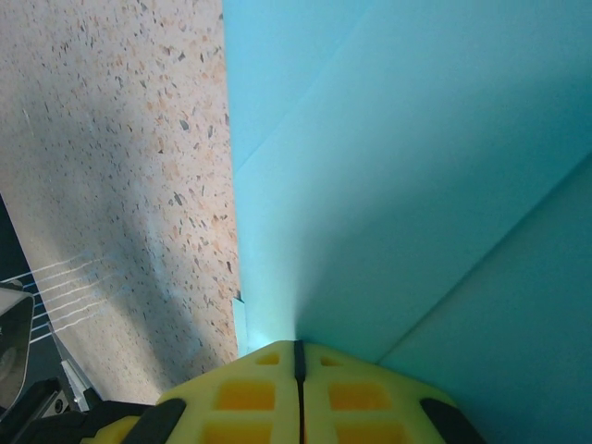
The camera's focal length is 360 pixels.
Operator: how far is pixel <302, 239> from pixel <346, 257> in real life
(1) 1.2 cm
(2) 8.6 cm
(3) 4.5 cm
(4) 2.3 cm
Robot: 1
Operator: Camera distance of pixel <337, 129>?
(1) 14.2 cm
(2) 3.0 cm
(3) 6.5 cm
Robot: 3
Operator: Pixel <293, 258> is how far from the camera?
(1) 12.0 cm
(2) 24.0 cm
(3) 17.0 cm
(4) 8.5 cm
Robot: 4
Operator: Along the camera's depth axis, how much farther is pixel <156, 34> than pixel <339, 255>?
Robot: 2.2 cm
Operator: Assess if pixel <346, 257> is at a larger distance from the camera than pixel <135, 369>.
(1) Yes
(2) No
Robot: 2
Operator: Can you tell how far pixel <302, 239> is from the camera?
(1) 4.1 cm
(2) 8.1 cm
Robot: 2
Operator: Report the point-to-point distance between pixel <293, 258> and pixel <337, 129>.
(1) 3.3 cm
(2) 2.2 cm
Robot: 1
